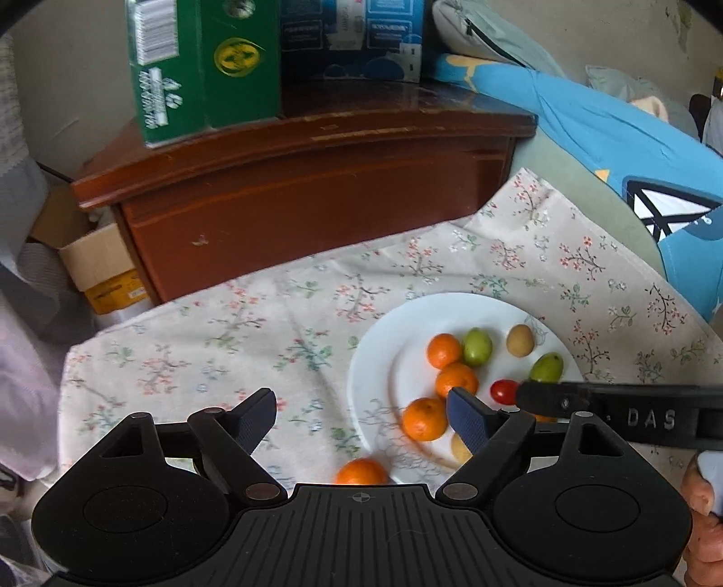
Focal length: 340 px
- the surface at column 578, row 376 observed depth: 258 millimeters.
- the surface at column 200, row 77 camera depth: 184 millimeters.
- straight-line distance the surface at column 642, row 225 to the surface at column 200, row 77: 425 millimeters.
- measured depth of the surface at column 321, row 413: 251 millimeters.
